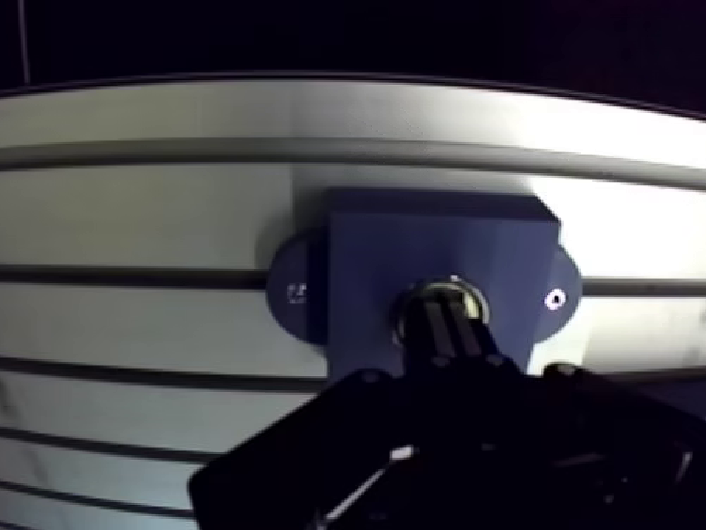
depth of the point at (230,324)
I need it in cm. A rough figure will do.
approximately 21cm
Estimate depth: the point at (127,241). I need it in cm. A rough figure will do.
approximately 19cm
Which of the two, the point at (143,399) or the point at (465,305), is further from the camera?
the point at (143,399)
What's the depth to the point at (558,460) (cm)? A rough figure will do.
approximately 9cm
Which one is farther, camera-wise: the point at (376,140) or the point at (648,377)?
the point at (648,377)
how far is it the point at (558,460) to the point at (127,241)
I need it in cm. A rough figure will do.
approximately 17cm
